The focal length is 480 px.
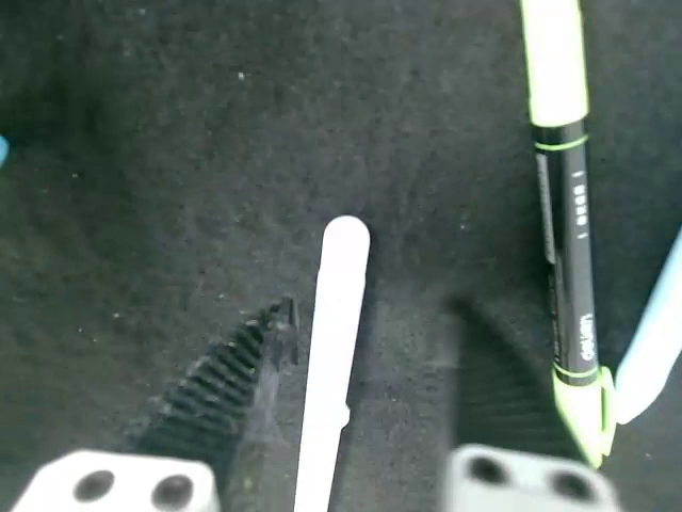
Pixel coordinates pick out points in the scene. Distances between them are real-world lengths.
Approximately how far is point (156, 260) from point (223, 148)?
1.55 inches

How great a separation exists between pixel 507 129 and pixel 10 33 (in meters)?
0.114

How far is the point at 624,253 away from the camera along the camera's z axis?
4.81 inches

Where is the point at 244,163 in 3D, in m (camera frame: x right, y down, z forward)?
(-0.026, -0.023, 0.118)

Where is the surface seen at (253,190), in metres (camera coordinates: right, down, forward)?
(-0.024, -0.017, 0.121)

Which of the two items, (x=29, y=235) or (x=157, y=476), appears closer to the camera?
(x=157, y=476)

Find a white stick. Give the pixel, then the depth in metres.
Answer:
(331, 341), 0.137 metres

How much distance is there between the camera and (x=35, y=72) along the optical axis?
0.361 feet

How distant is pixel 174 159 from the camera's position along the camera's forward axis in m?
0.118

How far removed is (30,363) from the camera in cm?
15.5

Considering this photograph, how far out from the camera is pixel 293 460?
0.171 metres

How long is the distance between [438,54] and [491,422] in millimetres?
75

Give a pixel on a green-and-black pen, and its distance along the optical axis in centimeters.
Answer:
[564, 204], 11.1 centimeters

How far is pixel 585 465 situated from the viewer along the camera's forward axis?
0.078 metres

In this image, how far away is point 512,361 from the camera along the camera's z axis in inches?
4.11

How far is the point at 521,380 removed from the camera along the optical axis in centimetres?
9.9

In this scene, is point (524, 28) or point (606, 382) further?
point (606, 382)
